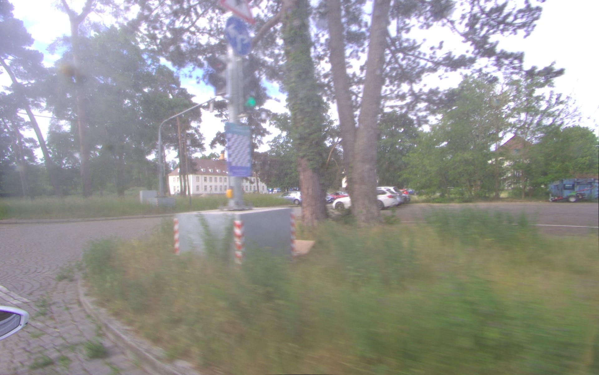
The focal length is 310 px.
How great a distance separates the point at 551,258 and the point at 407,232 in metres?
2.63

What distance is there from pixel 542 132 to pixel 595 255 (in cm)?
2137

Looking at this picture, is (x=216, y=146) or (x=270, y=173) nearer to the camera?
(x=270, y=173)

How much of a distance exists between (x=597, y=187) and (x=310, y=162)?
26.9 meters

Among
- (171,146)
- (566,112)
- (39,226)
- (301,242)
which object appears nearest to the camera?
(301,242)

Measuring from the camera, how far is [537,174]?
81.5ft

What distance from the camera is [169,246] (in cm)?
562

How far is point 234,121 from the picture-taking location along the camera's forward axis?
5.07 meters

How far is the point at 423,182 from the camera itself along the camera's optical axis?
96.7ft

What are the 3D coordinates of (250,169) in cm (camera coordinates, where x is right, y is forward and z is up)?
(-86, 538, 41)

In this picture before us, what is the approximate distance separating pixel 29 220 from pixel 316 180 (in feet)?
64.0

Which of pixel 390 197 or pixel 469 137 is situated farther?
pixel 469 137

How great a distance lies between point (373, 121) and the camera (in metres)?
8.19

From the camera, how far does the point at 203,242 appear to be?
4534mm

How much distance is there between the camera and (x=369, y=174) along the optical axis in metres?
8.00

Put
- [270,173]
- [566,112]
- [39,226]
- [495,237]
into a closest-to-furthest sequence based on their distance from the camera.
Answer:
[495,237] → [39,226] → [566,112] → [270,173]

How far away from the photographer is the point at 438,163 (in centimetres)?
2475

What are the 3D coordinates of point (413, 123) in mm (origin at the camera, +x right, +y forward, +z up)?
(4992, 13502, 2932)

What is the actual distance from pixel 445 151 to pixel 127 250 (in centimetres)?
2439

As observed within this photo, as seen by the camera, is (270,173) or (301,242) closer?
(301,242)

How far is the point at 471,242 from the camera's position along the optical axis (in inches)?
203

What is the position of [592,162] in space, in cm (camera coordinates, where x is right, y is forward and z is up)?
(5543, 5807, 557)

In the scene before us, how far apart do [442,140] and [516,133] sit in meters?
5.21
